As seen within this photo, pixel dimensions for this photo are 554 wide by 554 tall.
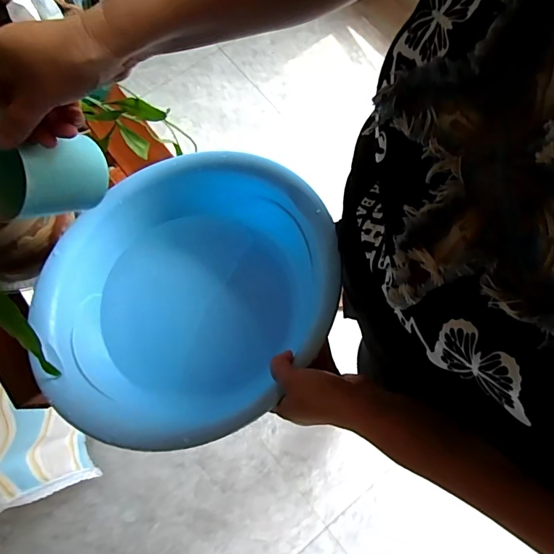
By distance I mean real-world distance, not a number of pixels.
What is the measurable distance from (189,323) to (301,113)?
145.1 cm

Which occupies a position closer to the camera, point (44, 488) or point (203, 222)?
point (203, 222)

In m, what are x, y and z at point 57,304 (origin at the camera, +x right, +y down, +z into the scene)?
(-0.279, 0.036, 0.544)

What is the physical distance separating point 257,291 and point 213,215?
13.4cm

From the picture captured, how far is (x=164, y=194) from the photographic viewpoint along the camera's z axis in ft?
1.979

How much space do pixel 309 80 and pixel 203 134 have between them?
0.532 metres

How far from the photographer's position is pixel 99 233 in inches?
23.20

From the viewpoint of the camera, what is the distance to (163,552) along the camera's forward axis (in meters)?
1.241

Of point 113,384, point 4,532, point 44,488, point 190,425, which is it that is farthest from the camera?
point 4,532

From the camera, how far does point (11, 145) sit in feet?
1.120

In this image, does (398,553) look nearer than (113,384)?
No

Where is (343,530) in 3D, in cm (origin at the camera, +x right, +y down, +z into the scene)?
(19.8, 75.5, 127.4)

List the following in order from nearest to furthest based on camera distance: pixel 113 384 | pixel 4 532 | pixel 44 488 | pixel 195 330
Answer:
pixel 113 384 → pixel 195 330 → pixel 44 488 → pixel 4 532

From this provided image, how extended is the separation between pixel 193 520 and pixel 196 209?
1.035 meters

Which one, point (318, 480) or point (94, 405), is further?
point (318, 480)

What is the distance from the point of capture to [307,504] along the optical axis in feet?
4.231

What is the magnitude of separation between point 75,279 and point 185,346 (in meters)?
0.173

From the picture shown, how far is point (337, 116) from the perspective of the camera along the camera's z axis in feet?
6.180

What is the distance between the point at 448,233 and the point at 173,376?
44.3 cm

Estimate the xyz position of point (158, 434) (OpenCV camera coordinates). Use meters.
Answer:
(-0.128, 0.170, 0.462)

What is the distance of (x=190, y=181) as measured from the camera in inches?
23.39

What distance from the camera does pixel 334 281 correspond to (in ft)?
1.609

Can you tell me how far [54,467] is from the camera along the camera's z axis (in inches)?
42.36
